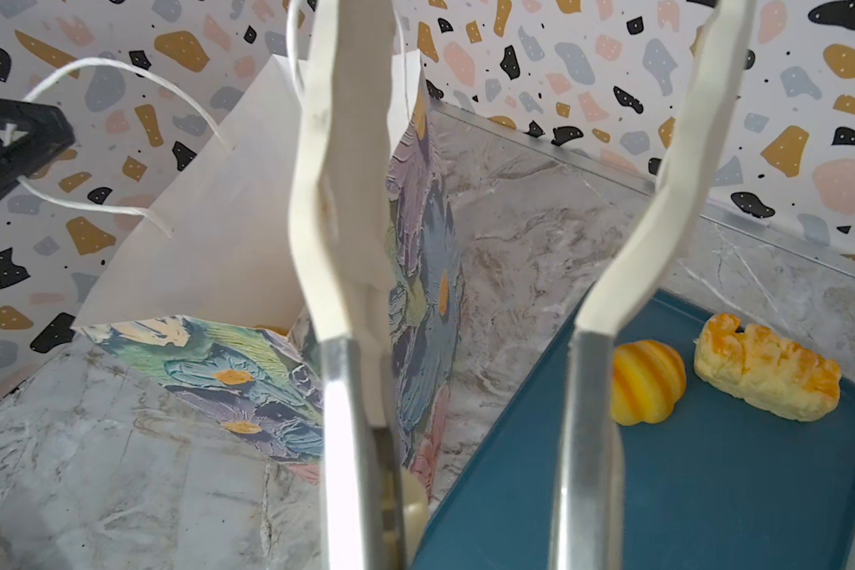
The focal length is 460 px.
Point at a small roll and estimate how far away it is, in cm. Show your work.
Location: (756, 366)
Opposite edges: (752, 405), (783, 338)
Size in the image = sqrt((783 - 752)^2 + (405 - 338)^2) = 74 px
Real size ≈ 6.1 cm
Distance from the camera = focal length * real size / size in the image = 460 * 6.1 / 74 = 37.9 cm
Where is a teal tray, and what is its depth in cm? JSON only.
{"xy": [742, 484], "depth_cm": 38.4}
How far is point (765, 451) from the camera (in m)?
0.395
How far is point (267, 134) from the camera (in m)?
0.312
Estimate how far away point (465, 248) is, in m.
0.565
